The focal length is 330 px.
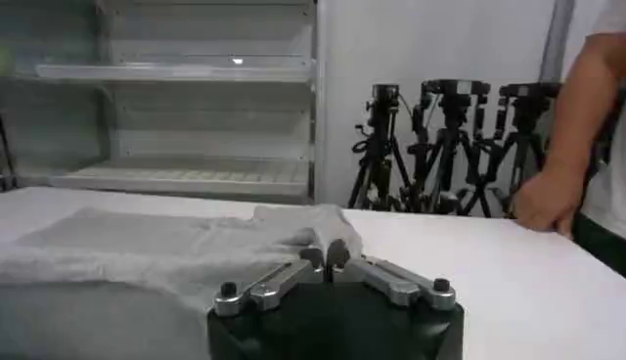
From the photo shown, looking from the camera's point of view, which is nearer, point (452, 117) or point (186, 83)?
point (452, 117)

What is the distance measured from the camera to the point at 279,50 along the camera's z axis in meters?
1.366

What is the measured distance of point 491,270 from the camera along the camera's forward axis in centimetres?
45.9

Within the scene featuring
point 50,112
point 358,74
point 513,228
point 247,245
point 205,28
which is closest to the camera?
point 247,245

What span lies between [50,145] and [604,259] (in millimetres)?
1583

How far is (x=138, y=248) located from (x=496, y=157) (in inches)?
50.95

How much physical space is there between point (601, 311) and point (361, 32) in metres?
1.407

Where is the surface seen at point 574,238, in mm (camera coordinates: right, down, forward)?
(505, 102, 628)

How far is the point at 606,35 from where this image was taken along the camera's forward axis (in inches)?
21.89

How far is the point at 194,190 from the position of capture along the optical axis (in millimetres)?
1098

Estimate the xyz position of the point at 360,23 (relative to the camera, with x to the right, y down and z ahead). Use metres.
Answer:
(0.200, -0.743, 1.479)

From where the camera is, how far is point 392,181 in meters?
1.396

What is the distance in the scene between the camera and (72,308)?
332mm

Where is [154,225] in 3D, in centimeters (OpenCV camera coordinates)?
(-29.6, 7.1, 58.5)

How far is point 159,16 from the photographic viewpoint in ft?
4.393

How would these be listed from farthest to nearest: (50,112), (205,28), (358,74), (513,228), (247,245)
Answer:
(358,74) > (205,28) > (50,112) > (513,228) > (247,245)

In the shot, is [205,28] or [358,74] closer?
[205,28]

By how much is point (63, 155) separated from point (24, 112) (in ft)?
0.627

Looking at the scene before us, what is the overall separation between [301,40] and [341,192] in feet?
2.352

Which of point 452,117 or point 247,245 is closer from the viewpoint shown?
point 247,245

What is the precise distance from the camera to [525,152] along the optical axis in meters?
1.166

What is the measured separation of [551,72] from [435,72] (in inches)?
21.38

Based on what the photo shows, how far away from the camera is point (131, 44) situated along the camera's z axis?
136.8cm
